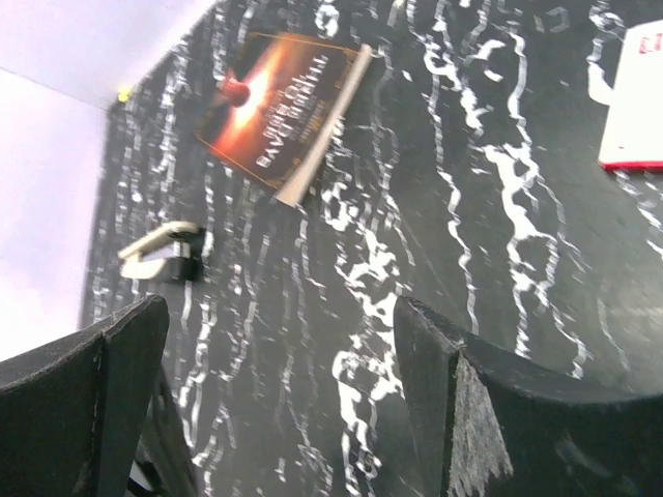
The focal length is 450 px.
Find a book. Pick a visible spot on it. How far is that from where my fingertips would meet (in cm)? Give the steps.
Where the fingertips would meet: at (277, 306), depth ≈ 14.9 cm
Book: at (292, 77), depth ≈ 42.3 cm
Ahead = object depth − fingertip depth = 42.3 − 14.9 = 27.4 cm
Right of the fingertips ≈ 0.0 cm
Down from the fingertips ≈ -18.4 cm
Distance = √(ahead² + right² + down²) = √(27.4² + 0.0² + (-18.4)²) = 33.0 cm
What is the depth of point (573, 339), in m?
0.218
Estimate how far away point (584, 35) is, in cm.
24.4
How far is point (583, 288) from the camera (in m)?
0.219
